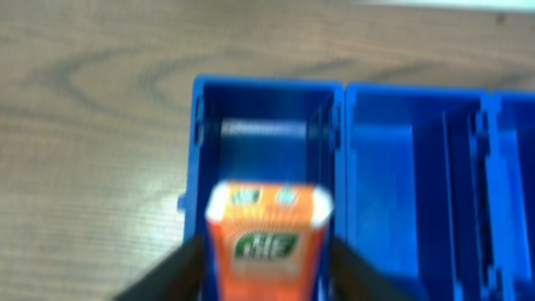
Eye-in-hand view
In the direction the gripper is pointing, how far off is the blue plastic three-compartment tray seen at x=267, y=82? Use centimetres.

11.0

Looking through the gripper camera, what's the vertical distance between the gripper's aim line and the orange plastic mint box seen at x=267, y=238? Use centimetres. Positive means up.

1.9

